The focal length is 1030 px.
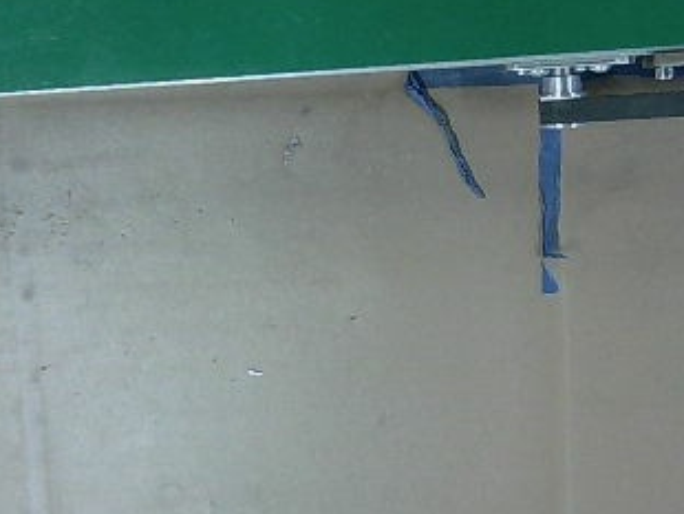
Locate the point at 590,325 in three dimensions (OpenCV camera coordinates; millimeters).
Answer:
(114, 32, 467)

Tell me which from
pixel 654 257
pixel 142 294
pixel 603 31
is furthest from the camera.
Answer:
pixel 142 294

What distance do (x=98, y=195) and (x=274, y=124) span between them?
8.8cm

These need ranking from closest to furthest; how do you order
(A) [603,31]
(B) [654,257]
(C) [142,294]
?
(A) [603,31] < (B) [654,257] < (C) [142,294]

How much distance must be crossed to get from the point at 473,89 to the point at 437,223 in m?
0.063

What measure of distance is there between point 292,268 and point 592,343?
14.3cm

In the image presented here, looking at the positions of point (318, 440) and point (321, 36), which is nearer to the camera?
point (321, 36)

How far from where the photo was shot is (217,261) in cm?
48.2

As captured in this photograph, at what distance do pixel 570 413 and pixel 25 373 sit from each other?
10.08 inches

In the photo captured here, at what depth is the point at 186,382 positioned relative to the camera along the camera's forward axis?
0.493 m

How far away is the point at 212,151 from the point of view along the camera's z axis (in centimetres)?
47.5

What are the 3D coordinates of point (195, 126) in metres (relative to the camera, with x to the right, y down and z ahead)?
(-0.066, -0.059, 0.474)

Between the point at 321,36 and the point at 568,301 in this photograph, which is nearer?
the point at 321,36

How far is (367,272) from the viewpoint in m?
0.475

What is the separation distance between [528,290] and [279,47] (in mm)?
163

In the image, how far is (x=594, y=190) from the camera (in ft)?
1.500

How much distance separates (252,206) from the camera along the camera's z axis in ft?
1.564

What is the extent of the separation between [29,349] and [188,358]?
2.94 inches

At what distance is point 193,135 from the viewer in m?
0.475

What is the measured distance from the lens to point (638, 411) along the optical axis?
0.470m

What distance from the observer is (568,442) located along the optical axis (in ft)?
1.562

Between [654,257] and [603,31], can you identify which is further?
[654,257]

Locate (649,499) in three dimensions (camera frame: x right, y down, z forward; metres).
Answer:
(0.145, 0.114, 0.476)
